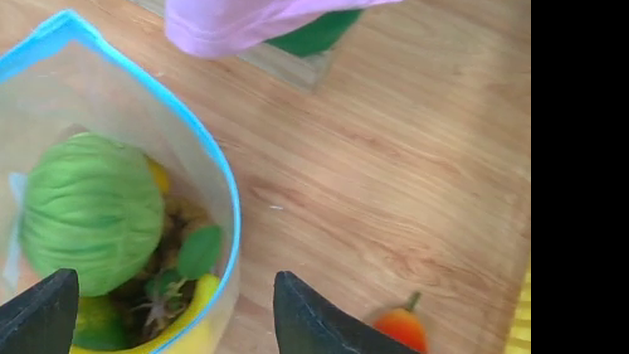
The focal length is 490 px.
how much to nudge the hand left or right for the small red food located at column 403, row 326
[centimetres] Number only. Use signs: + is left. -16.2
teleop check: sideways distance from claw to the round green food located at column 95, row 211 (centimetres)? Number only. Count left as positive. 4.6
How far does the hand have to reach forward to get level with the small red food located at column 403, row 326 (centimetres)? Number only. 9.3
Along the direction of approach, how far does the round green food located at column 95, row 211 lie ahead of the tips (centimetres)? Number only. 8.8
